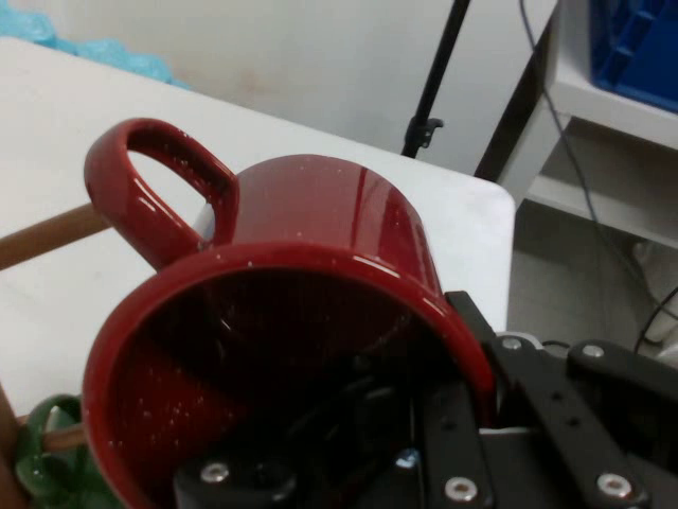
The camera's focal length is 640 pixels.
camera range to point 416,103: 105.1 centimeters.
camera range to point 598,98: 92.9 centimeters.
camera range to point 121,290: 51.5 centimeters.
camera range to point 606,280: 135.2 centimeters.
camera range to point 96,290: 51.1 centimeters.
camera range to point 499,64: 100.4 centimeters.
